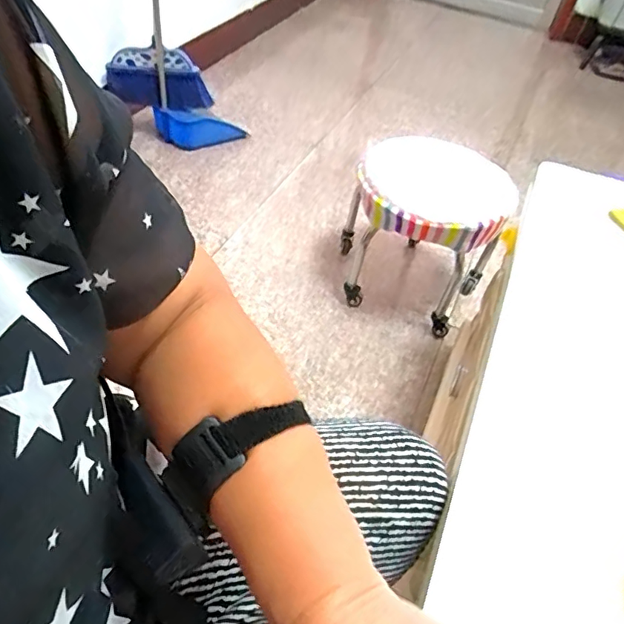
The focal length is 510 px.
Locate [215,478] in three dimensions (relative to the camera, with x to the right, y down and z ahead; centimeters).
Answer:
(-5.1, 8.7, 25.7)

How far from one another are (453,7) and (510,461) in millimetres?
2099

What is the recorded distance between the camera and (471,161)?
1130 millimetres

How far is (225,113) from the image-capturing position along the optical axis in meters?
1.745

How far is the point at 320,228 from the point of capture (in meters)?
1.387

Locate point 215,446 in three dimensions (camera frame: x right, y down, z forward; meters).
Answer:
(-0.052, 0.072, 0.264)

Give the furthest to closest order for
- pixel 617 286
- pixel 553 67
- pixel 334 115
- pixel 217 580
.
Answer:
pixel 553 67, pixel 334 115, pixel 617 286, pixel 217 580

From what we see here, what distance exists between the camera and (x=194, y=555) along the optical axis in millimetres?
269

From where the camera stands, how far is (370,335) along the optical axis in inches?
45.22

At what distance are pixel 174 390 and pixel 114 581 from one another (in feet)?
0.471

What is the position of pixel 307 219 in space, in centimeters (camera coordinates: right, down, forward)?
(-1.6, -24.0, 142.0)

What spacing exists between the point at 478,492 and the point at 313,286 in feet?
1.918

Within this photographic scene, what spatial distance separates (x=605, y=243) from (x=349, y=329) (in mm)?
517

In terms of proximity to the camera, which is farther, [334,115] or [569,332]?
[334,115]

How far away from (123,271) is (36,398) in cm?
8.6

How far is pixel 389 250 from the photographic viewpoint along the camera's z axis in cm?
136.4

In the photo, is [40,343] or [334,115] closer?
[40,343]

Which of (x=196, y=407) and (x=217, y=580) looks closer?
(x=196, y=407)

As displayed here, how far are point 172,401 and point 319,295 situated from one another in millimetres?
954

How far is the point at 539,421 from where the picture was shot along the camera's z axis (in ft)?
3.244

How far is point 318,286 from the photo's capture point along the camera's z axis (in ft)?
4.056

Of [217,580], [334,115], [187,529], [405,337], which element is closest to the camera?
[187,529]

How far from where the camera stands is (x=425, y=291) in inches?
52.00
